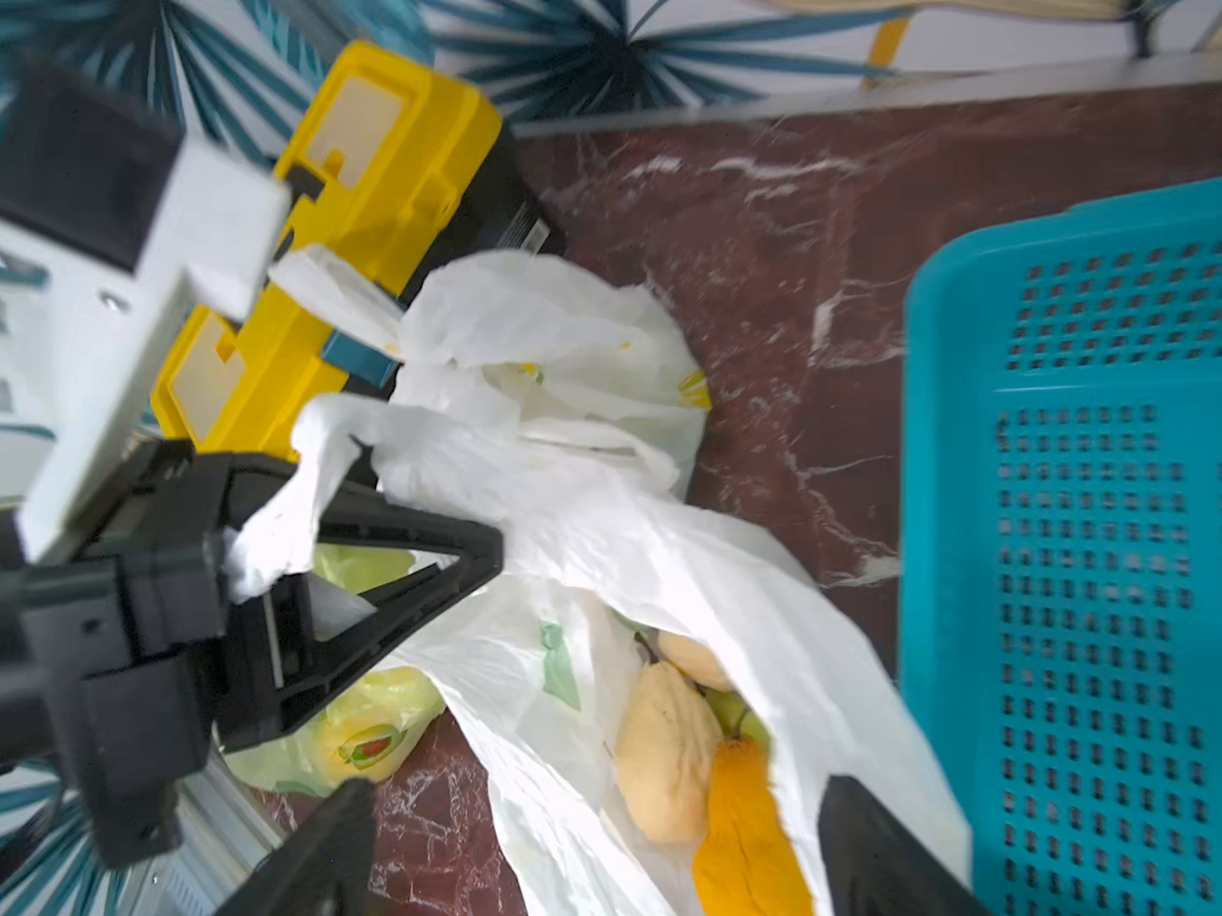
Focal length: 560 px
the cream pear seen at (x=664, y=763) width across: 5 cm.
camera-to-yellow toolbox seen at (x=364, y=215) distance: 39 cm.
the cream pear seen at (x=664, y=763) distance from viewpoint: 25 cm.
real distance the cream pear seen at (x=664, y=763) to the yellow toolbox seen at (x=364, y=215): 38 cm.
